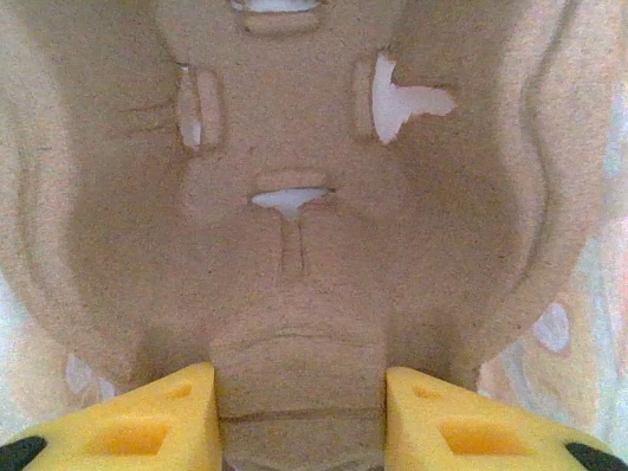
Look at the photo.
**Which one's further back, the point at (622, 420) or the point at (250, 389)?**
It's the point at (622, 420).

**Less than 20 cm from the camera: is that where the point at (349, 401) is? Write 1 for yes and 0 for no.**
1

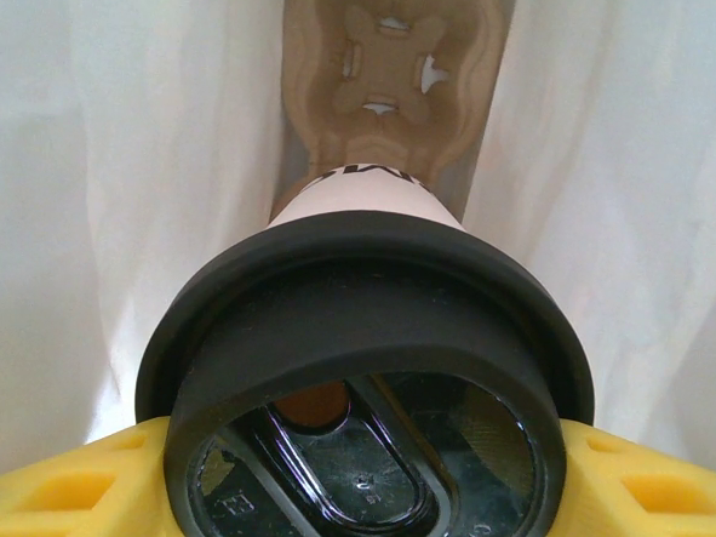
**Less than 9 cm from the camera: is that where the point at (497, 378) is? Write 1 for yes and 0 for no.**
1

